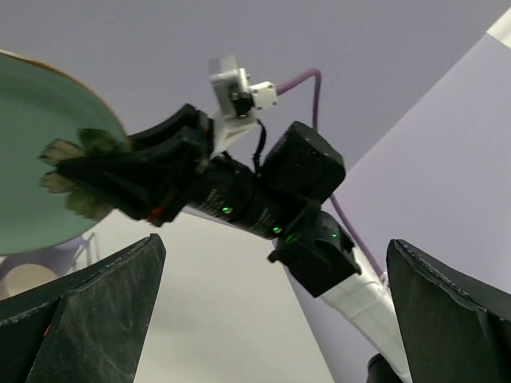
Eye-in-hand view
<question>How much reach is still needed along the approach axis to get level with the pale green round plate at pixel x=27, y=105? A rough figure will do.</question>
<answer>About 15 cm.</answer>
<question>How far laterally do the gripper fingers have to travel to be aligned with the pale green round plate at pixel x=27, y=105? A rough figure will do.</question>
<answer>Just about 19 cm to the left.</answer>
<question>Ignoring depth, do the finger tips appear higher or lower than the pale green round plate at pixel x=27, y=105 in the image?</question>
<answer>In the image, the finger tips appear lower than the pale green round plate at pixel x=27, y=105.</answer>
